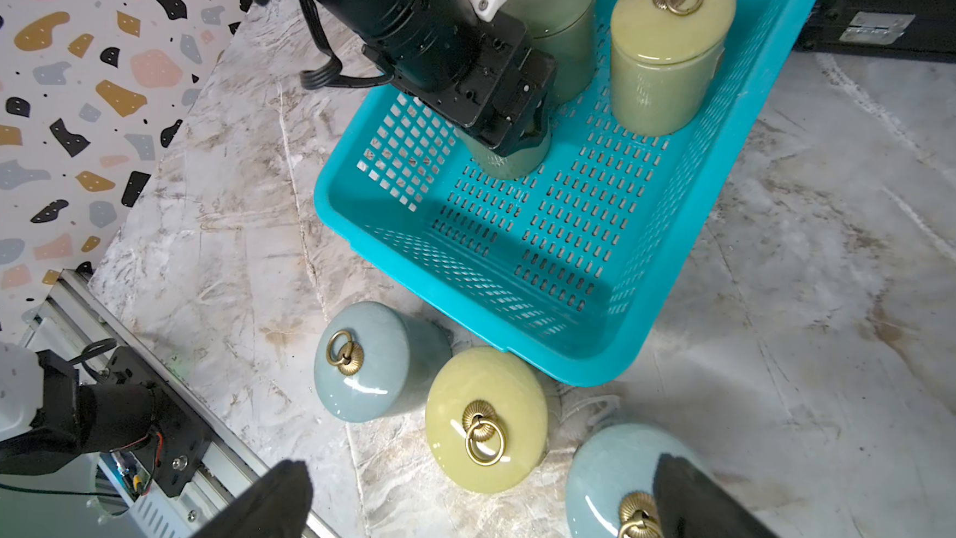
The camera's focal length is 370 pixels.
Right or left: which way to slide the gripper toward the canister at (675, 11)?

Right for the canister at (675, 11).

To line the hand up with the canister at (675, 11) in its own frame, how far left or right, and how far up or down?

To center the canister at (675, 11) on the tool axis, the gripper moves 5 inches to the right and 5 inches up.

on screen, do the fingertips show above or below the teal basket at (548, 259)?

The fingertips appear below the teal basket at (548, 259) in the image.

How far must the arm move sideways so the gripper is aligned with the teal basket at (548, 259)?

It's 2 inches to the right.

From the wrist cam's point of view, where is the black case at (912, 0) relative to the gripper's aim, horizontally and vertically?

Roughly 11 inches to the right and 5 inches up.

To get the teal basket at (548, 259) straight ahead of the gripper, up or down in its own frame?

In the tool frame, the vertical direction toward the teal basket at (548, 259) is down.

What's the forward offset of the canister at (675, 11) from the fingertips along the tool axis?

Still 9 inches.

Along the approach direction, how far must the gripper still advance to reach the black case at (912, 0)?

Estimated 9 inches.

